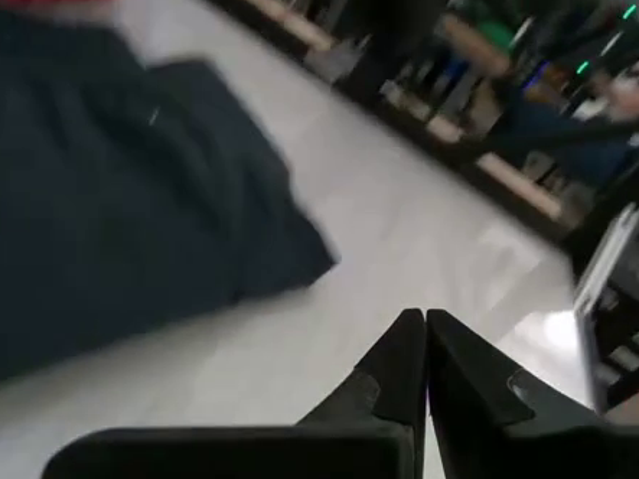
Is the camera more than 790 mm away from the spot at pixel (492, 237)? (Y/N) N
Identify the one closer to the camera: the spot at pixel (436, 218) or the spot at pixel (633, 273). the spot at pixel (436, 218)
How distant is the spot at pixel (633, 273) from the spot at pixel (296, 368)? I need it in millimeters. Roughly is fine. 607 mm
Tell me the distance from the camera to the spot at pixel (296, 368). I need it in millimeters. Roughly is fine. 290 mm
